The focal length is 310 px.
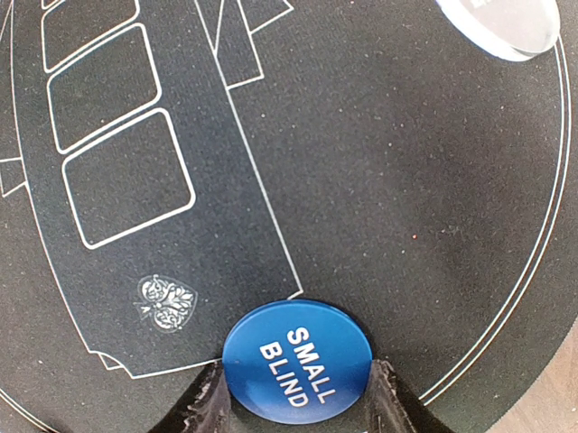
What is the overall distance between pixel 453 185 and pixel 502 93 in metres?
0.041

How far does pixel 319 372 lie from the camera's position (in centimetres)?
8.7

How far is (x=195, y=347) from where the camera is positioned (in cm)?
9.2

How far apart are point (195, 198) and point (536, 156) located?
12.0 cm

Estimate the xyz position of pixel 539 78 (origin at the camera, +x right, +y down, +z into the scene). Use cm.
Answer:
(9.7, -5.3, 8.5)

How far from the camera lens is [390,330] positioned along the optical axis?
3.62 inches

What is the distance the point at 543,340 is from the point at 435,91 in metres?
0.113

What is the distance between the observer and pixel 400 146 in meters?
0.087

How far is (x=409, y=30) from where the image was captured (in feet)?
0.276

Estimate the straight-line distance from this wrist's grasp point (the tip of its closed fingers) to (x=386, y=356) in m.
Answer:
0.031

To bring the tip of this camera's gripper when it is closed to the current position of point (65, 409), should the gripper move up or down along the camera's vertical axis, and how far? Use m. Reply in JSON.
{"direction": "down", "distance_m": 0.037}

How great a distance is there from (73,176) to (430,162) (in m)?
0.118

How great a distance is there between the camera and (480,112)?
0.086 metres

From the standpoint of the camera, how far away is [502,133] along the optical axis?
0.087m

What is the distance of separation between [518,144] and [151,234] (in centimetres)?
12.9

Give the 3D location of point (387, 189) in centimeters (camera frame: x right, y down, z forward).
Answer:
(2.8, -0.7, 8.8)

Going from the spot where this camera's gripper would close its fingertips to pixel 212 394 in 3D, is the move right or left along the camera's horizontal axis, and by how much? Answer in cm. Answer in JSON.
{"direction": "left", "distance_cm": 2.4}

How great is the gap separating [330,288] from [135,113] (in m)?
0.082

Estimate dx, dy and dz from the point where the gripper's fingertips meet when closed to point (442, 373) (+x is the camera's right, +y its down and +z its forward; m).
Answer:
(0.054, 0.004, 0.002)

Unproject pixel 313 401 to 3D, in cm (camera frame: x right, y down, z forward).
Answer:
(0.7, 6.2, 8.8)

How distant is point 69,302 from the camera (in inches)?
3.55

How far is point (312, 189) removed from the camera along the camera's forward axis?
0.088 m
